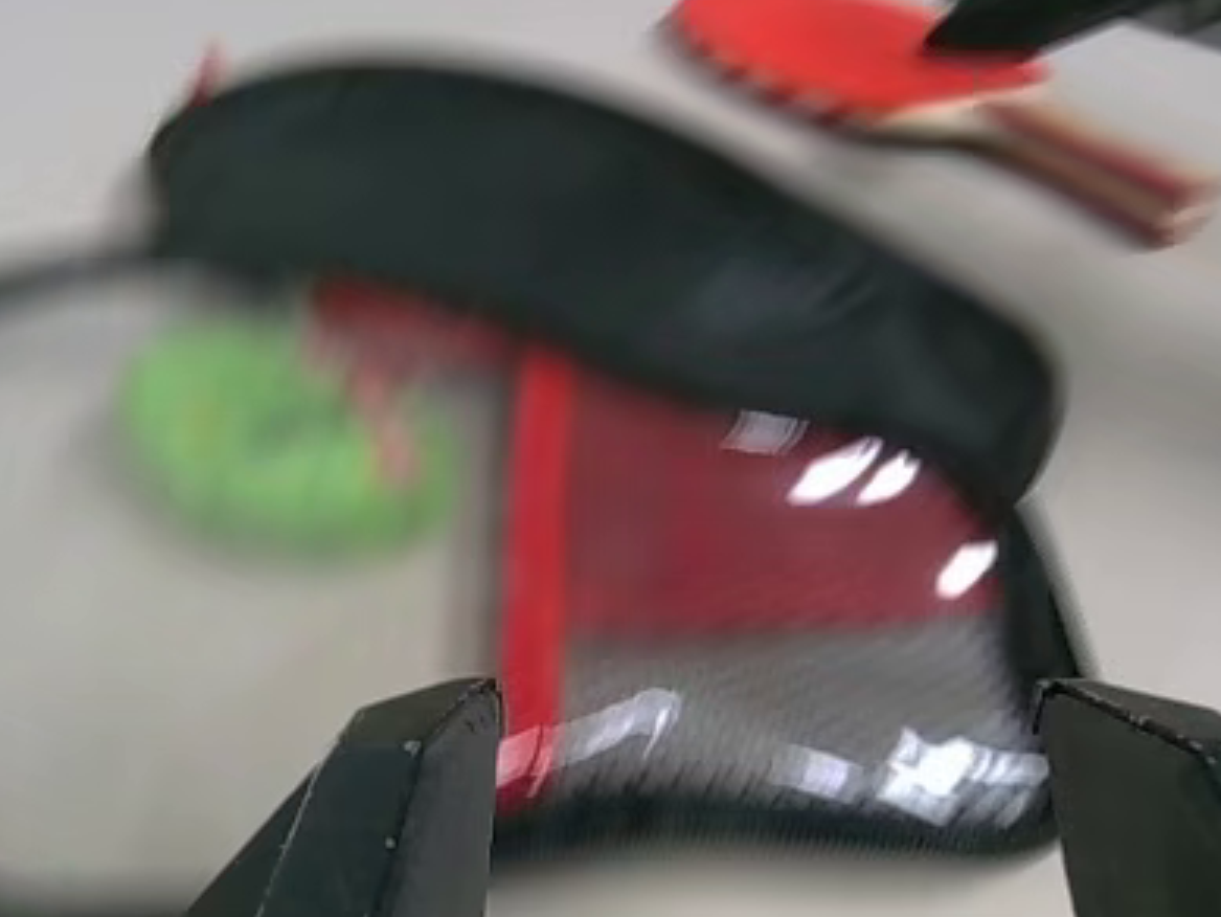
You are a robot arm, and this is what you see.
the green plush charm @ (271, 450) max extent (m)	0.070
